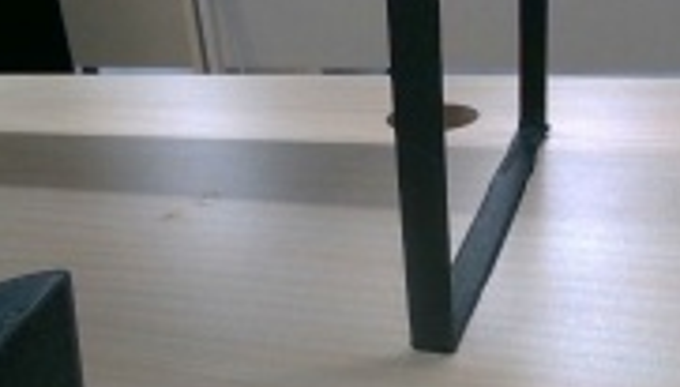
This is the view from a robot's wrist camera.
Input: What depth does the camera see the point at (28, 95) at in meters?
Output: Maybe 0.661 m.
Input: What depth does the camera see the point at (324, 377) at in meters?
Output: Maybe 0.259 m.
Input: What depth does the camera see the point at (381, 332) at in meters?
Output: Maybe 0.285 m.
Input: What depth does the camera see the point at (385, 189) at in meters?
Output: Maybe 0.407 m.
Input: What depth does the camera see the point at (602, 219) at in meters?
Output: Maybe 0.350 m.
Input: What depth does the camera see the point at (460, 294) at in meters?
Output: Maybe 0.291 m.
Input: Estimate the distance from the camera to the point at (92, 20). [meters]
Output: Around 1.883 m.
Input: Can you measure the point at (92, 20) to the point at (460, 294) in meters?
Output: Approximately 1.751 m.
